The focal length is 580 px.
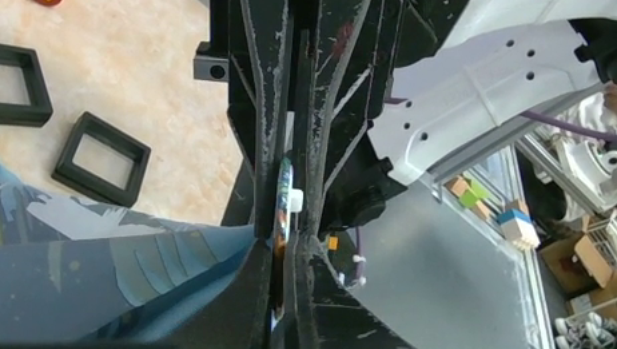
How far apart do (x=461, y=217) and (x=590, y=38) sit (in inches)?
20.72

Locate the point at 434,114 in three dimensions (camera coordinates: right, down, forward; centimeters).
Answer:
(11.3, -5.4, 52.3)

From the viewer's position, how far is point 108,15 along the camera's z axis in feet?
2.019

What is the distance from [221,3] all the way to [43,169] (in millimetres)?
317

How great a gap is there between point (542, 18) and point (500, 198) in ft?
2.500

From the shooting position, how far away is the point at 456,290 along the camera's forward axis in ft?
2.707

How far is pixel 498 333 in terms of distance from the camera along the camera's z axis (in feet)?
2.792

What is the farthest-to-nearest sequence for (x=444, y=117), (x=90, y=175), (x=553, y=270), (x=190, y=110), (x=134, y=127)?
(x=553, y=270)
(x=190, y=110)
(x=134, y=127)
(x=444, y=117)
(x=90, y=175)

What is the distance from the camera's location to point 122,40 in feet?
2.006

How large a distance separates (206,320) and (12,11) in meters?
0.535

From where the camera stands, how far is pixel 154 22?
0.665 meters

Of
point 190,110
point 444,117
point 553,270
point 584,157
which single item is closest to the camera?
point 444,117

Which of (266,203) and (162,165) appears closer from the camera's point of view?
(266,203)

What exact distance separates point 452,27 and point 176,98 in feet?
1.184

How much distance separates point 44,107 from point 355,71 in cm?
36.3

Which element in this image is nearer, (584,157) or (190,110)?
(190,110)

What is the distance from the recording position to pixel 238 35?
0.652ft

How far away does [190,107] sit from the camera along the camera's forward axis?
24.98 inches

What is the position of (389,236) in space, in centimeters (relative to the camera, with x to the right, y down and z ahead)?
(10.7, 8.2, 77.9)

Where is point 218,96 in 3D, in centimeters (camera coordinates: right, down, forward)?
(-10.7, -9.1, 67.9)

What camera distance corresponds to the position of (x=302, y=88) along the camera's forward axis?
0.171 meters

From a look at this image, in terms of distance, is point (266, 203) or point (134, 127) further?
point (134, 127)

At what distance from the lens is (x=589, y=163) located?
4.760ft
